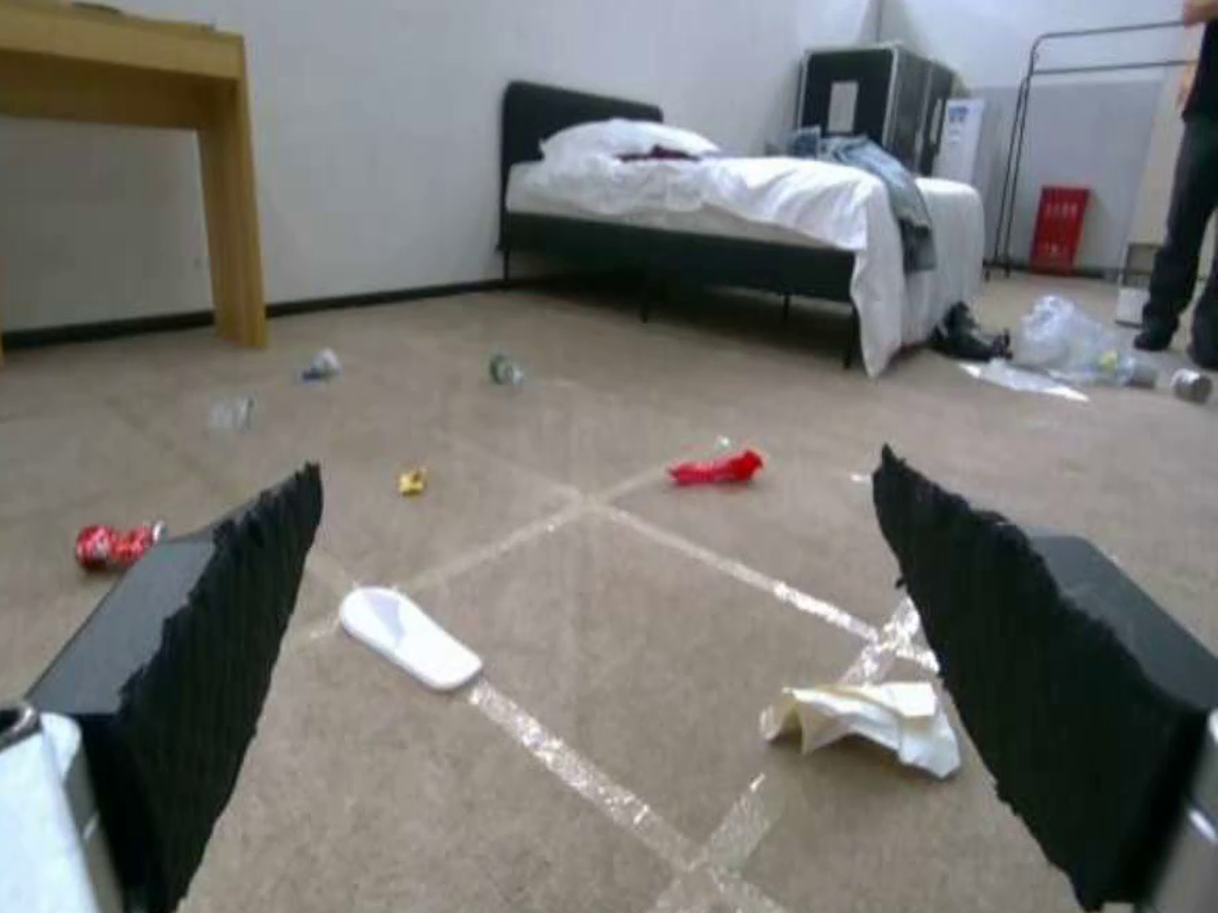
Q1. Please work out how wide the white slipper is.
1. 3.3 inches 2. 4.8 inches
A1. 1

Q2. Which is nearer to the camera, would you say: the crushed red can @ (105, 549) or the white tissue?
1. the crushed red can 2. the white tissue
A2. 2

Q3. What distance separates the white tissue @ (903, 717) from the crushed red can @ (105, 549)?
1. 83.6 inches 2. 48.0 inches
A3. 2

